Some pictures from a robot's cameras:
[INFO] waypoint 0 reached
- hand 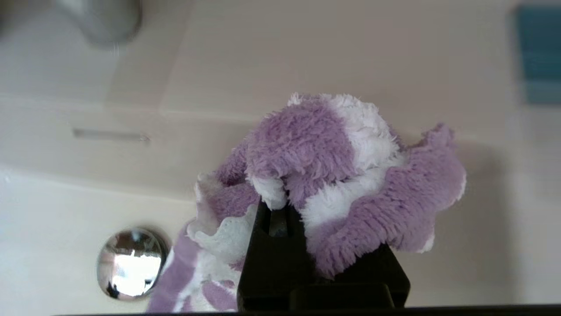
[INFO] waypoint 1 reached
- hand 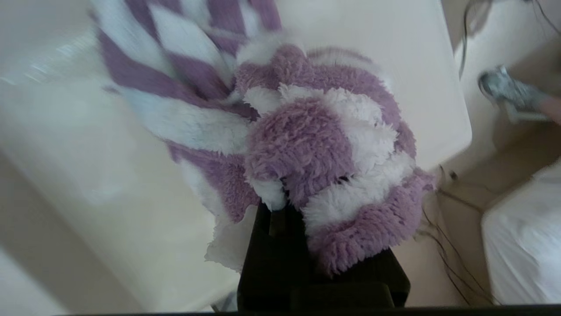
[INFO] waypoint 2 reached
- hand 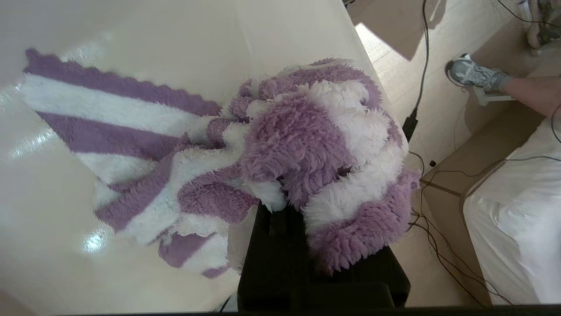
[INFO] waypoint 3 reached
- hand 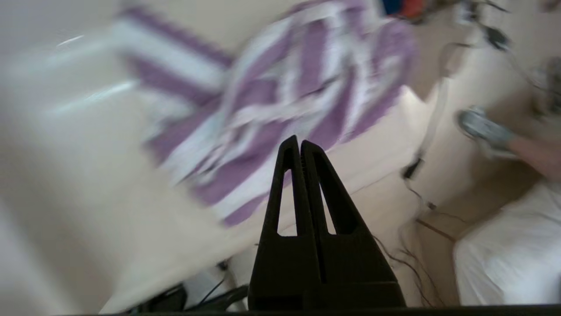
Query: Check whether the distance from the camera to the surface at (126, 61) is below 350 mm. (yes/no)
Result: Yes.
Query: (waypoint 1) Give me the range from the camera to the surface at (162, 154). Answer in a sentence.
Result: The camera sees the surface at (162, 154) at a depth of 235 mm.
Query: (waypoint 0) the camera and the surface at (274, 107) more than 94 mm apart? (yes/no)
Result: Yes.
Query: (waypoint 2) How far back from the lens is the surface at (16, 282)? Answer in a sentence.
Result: The camera is separated from the surface at (16, 282) by 233 mm.
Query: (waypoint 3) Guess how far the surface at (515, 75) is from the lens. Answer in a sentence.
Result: The camera sees the surface at (515, 75) at a depth of 1359 mm.
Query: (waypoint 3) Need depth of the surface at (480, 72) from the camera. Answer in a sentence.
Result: Along the camera's viewing axis, the surface at (480, 72) is 1316 mm out.
